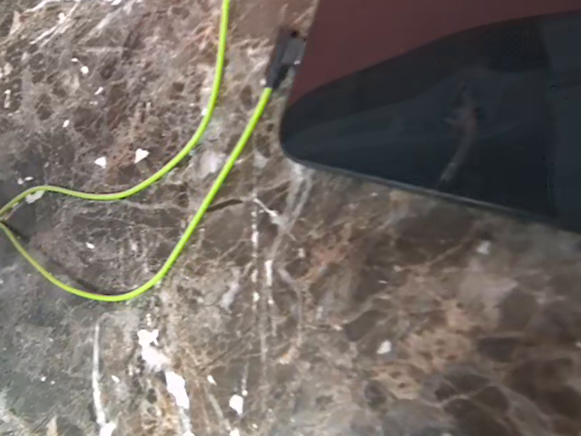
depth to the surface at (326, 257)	16 cm
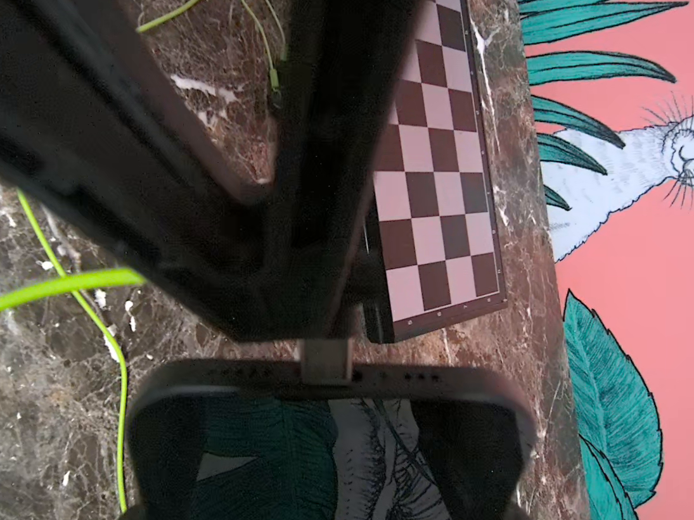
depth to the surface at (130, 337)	21 cm
